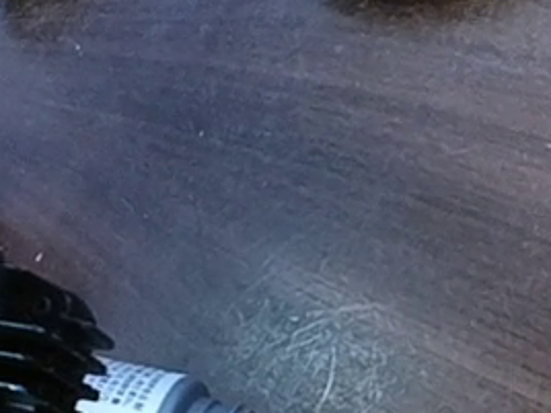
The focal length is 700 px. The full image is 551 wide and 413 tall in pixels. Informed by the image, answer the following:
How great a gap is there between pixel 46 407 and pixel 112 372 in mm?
81

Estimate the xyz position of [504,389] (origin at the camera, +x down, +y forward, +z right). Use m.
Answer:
(0.054, 0.197, 0.069)

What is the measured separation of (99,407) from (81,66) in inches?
11.13

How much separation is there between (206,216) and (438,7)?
5.28 inches

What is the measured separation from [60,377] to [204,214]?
18.4 cm

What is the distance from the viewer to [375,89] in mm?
282

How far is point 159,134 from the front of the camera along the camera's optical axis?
33.8 centimetres

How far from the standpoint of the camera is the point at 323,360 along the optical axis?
0.764ft

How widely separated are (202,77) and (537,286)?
20.2 cm

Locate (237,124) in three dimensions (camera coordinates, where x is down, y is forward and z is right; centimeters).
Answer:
(-3.7, 31.3, -1.7)

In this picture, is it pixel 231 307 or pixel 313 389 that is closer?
pixel 313 389

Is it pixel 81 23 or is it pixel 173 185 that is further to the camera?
pixel 81 23

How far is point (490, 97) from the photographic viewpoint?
251mm

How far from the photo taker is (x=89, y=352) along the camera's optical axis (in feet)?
0.398

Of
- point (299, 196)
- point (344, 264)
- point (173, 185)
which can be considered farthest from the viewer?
point (173, 185)

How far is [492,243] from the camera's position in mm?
223

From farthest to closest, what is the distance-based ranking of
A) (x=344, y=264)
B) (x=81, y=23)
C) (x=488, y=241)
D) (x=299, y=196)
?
(x=81, y=23)
(x=299, y=196)
(x=344, y=264)
(x=488, y=241)

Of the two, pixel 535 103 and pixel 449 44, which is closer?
pixel 535 103

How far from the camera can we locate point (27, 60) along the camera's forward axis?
45.8 cm

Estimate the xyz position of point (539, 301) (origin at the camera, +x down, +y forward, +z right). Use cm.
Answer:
(2.8, 20.5, 8.2)

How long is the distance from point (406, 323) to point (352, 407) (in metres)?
0.033

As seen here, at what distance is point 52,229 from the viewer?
34.8 cm

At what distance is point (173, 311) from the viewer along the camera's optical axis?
0.278 m
